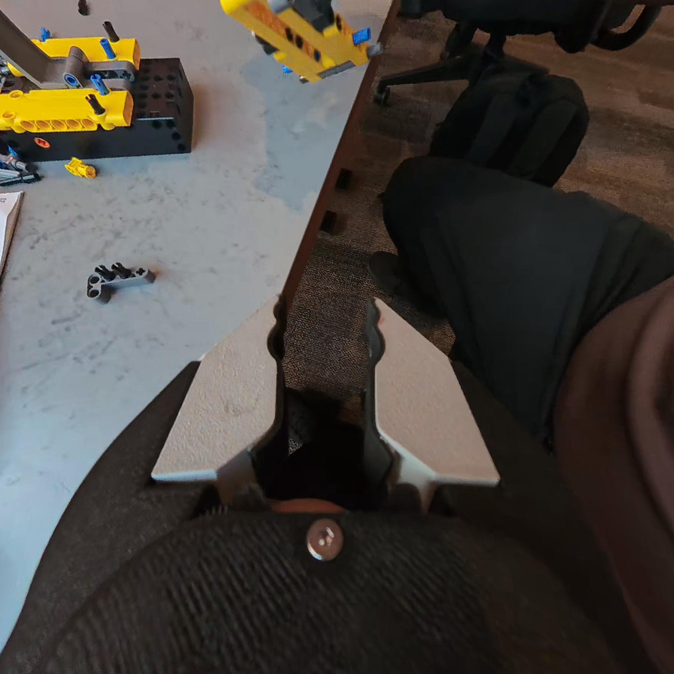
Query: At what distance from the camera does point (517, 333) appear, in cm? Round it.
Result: 30 cm.
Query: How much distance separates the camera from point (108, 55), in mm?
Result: 172 mm.
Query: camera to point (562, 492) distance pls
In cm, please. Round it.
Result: 6 cm.
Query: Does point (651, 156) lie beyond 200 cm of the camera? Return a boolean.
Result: False
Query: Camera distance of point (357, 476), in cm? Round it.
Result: 23 cm.
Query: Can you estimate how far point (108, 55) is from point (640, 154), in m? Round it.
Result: 1.70 m.
